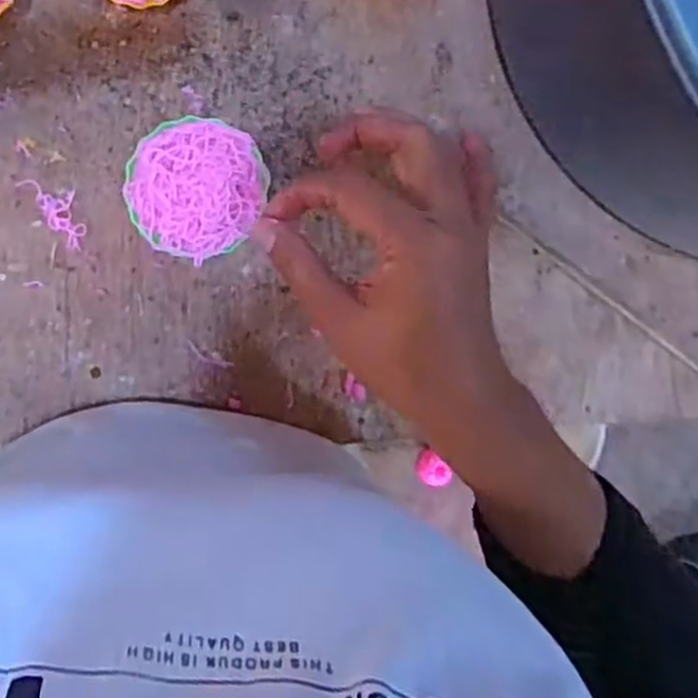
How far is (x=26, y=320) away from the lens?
0.384m

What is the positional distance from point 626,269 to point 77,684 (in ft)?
1.261

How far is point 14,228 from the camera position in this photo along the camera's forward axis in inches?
14.83

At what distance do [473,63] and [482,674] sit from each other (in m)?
0.325

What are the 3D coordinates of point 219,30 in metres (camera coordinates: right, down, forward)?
(-0.073, -0.179, 0.400)

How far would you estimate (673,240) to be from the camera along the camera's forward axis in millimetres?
512

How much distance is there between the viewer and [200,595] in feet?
0.888

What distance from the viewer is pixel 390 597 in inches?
11.26

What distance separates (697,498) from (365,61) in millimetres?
1304

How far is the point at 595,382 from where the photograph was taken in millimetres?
499

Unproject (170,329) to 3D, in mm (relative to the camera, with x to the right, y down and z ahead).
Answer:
(-99, -13, 411)

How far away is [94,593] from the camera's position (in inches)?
10.27

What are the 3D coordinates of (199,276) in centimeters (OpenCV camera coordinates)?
(-8.4, -4.2, 41.3)

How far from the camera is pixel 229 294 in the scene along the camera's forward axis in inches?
16.50

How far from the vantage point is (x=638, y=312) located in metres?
0.508

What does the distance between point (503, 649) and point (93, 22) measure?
336 millimetres
